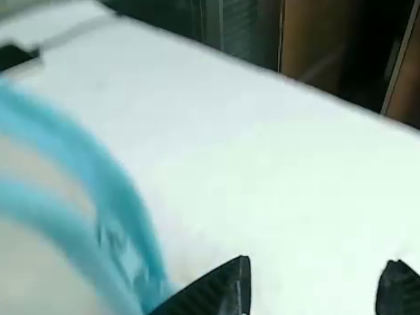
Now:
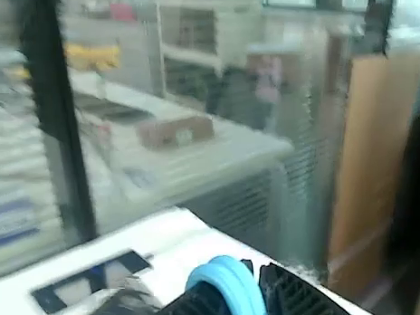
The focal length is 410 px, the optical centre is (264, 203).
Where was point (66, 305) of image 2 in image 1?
out of view
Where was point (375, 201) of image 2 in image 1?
[327, 18]
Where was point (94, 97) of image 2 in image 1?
out of view
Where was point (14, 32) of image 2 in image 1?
out of view
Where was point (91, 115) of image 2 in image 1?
out of view
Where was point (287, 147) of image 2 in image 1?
out of view
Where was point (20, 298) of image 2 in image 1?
out of view
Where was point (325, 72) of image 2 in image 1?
out of view
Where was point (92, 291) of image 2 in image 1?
out of view
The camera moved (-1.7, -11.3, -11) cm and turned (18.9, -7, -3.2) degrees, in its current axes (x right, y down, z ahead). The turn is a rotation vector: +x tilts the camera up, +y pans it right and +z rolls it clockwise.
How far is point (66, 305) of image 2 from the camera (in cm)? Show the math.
Same point in image 1: out of view, so can't triangulate
Estimated depth ≈ 59.2 cm
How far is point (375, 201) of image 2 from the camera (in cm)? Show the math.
Same point in image 1: (327, 18)
Lens distortion: small
Corrected for the turn = (327, 18) rotated by (-18.9, 7, 3.2) degrees = (378, 167)
Shift in y = 167 - 201 = -34 px
Pixels from centre = 167 - 203 = -36 px
Depth = (focal length * move down - pixels from centre * move ahead) / shift = (410 * (-11.3) - (-36) * (-11)) / (-34) = (-4633 - 396) / (-34) = -5029 / (-34) = 147.9 cm
